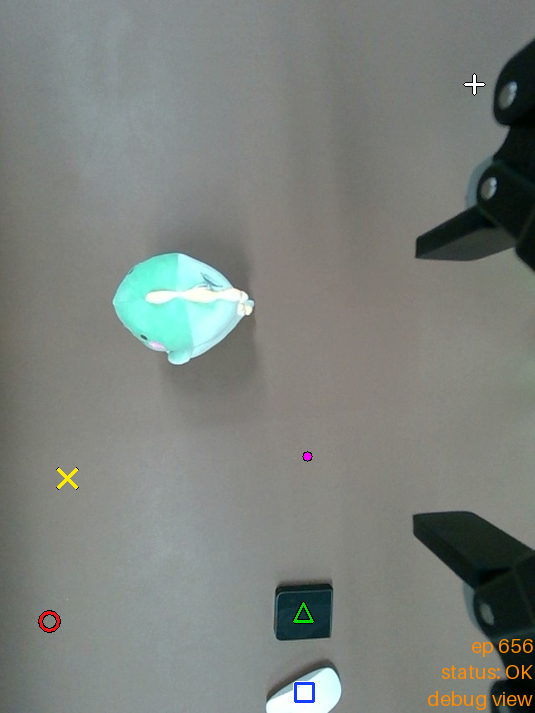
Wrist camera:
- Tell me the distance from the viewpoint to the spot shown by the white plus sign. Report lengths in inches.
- 25.6 inches.
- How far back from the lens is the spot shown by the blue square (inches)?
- 24.7 inches.
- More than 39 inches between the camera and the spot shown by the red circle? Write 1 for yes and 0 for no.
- 0
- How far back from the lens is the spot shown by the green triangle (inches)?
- 24.4 inches.
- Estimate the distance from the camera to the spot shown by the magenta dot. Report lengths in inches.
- 24.8 inches.
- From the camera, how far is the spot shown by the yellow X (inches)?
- 23.1 inches.
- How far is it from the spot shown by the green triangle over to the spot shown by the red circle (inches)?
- 13.9 inches.
